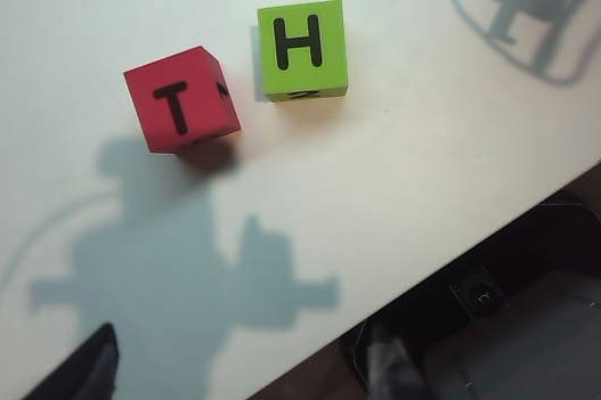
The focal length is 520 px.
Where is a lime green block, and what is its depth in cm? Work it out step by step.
Position in the image: (300, 34)
Endpoints: (261, 54), (344, 47)
Span in the image = √((344 − 261)² + (54 − 47)²) = 83 px
Physical span ≈ 4.9 cm
Depth = focal length × physical span ÷ span in the image = 520 × 4.9 ÷ 83 = 30.7 cm
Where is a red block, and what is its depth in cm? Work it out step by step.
Position in the image: (179, 91)
Endpoints: (167, 57), (196, 142)
Span in the image = √((196 − 167)² + (142 − 57)²) = 90 px
Physical span ≈ 5.3 cm
Depth = focal length × physical span ÷ span in the image = 520 × 5.3 ÷ 90 = 30.6 cm
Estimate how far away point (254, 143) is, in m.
0.354
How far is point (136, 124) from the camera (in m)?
0.360
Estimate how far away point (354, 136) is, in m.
0.349
